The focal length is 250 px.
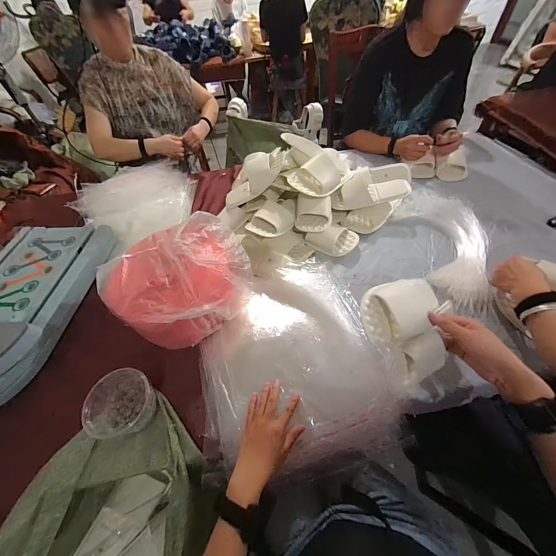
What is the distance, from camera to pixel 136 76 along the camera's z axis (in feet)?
3.15

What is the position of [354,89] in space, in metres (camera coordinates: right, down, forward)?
(0.296, -0.729, 0.971)

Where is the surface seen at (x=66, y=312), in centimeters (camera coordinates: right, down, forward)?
(-51.5, 8.4, 60.9)

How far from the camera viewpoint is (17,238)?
29.33 inches

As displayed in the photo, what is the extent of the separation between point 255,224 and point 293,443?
1.672ft

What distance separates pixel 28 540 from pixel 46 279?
0.52 metres

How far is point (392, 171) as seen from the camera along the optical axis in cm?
80.1

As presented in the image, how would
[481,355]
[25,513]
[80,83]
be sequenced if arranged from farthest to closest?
[80,83]
[25,513]
[481,355]

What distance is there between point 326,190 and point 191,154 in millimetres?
858

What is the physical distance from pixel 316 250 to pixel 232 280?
0.30 m

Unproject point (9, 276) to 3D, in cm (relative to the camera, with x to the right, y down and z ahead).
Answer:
(-70.3, -0.5, 65.5)

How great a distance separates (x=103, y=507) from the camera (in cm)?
54.0

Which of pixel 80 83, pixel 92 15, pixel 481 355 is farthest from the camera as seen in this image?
pixel 80 83

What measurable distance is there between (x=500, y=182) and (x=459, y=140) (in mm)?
204

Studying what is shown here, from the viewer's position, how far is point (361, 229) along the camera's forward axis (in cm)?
74.6

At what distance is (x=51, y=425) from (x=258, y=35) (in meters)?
2.81

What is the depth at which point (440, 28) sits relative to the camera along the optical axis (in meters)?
0.78

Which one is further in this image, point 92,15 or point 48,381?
point 92,15

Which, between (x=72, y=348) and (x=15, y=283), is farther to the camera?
(x=15, y=283)

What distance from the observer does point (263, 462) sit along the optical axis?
0.39 meters

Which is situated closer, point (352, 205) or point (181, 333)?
point (181, 333)

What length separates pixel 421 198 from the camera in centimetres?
78.2

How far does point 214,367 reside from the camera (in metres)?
0.52
